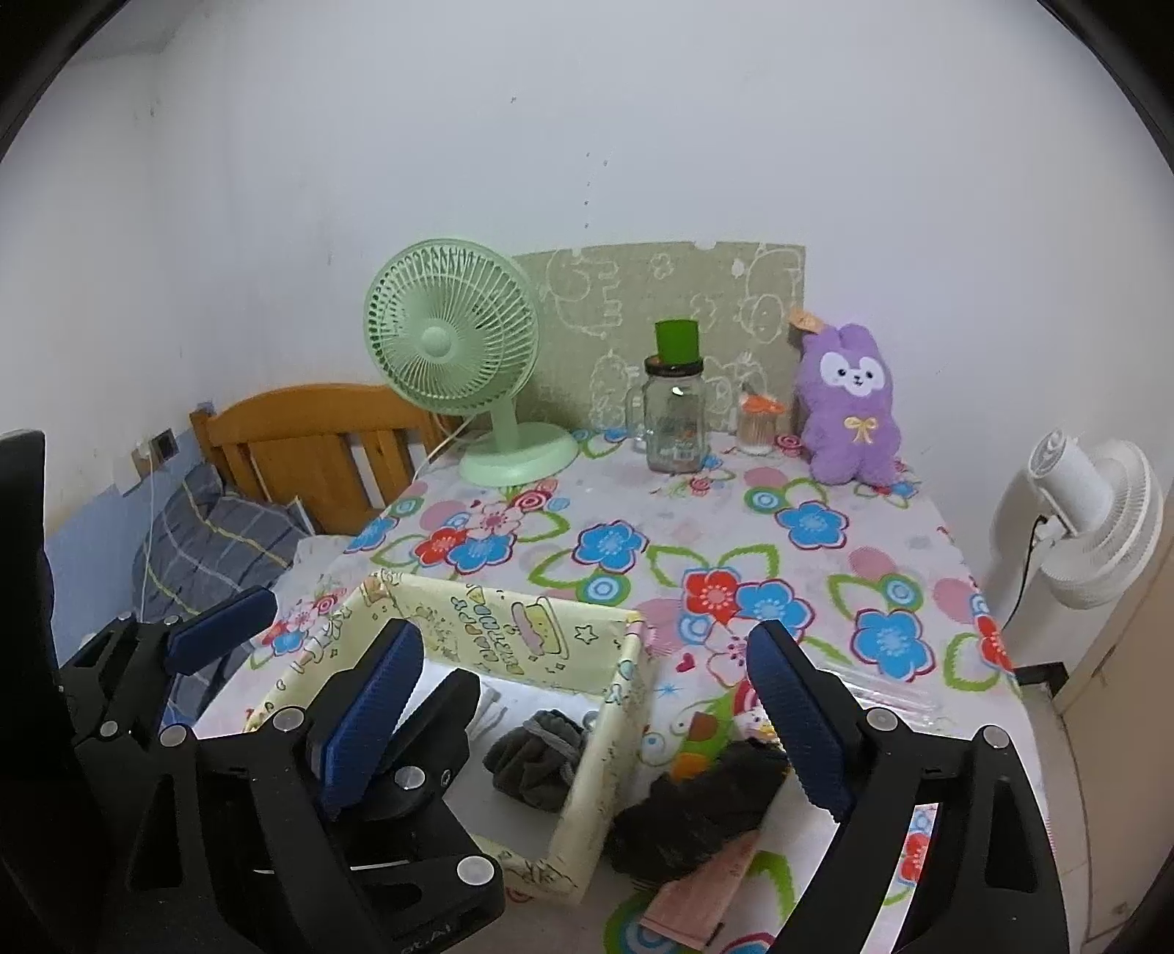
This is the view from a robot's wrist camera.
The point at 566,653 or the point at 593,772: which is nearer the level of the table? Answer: The point at 566,653
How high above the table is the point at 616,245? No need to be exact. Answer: About 28 cm
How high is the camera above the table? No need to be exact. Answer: About 28 cm
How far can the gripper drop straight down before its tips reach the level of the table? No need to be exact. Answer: About 18 cm
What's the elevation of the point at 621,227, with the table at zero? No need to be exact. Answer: About 31 cm
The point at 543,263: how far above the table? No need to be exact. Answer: About 27 cm
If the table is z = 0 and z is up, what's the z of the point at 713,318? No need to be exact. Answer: About 17 cm
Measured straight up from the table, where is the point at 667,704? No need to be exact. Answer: About 0 cm
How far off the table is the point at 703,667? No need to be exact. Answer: About 0 cm
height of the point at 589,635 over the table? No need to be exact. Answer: About 8 cm
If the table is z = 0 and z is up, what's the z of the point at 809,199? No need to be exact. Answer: About 35 cm
